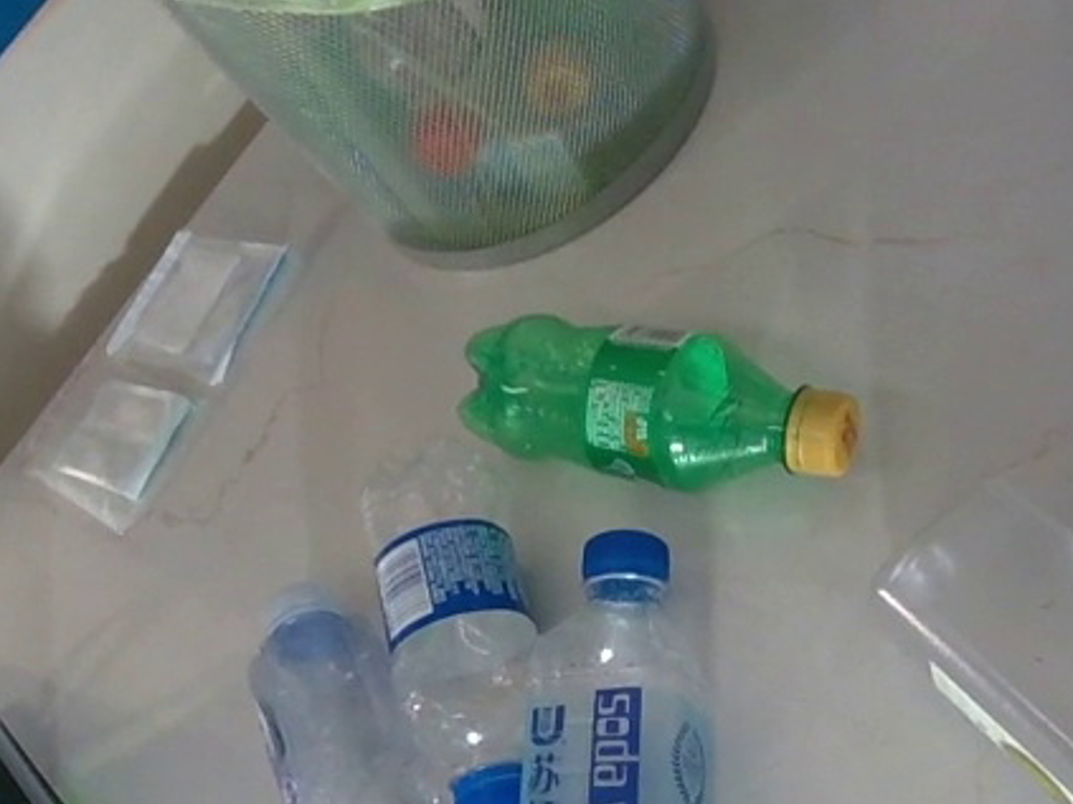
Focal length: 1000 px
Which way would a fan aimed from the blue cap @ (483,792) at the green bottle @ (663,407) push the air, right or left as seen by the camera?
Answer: right
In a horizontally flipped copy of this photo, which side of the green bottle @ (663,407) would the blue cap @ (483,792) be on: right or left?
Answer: right
